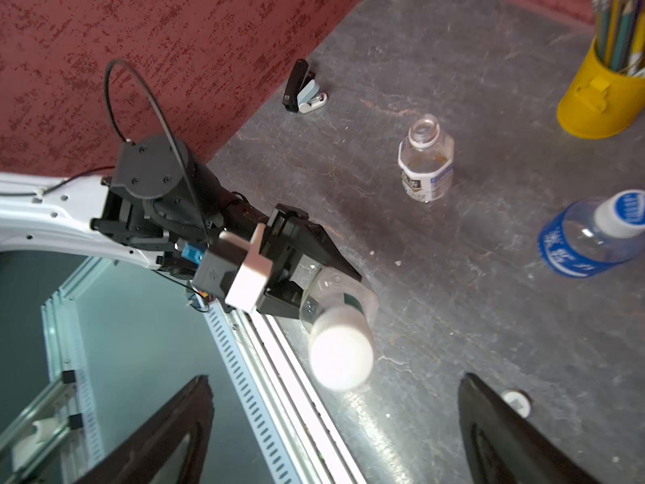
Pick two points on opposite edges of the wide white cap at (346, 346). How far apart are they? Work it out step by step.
True size ≈ 3.7 cm
Opposite edges: (308, 351), (373, 344)
Size in pixels = √((373 − 308)² + (351 − 344)²) = 65 px
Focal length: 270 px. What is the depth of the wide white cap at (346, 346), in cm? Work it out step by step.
Distance from the camera = focal length × true size ÷ size in pixels = 270 × 3.7 ÷ 65 = 15.4 cm
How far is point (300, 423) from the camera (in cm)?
44.9
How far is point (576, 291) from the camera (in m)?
0.366
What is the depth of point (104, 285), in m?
0.717
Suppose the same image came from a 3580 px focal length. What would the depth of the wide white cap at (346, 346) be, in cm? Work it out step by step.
Distance from the camera = focal length × true size ÷ size in pixels = 3580 × 3.7 ÷ 65 = 203.8 cm
